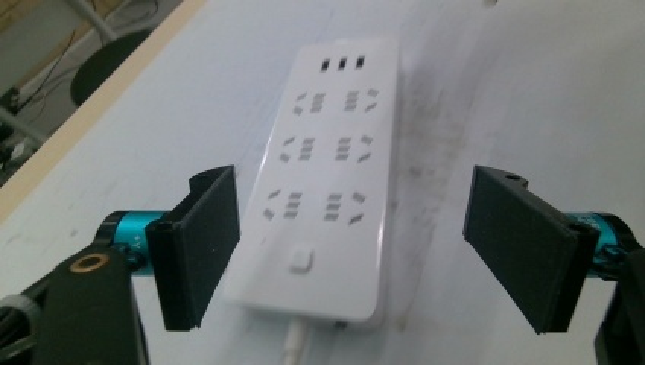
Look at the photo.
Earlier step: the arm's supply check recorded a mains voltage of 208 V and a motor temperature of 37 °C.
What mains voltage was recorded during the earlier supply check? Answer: The recorded mains voltage was 208 V.
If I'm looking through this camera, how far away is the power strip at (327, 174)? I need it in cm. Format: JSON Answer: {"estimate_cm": 20.7}
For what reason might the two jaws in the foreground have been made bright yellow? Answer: The two jaws in the foreground are black, not bright yellow.
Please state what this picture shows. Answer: A white power strip with several sockets lies on a white tabletop, with the two black jaws of a gripper in the foreground on either side of it.
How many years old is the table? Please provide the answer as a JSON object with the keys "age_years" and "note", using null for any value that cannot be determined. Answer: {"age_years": null, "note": "The age of the table cannot be determined from the photo."}
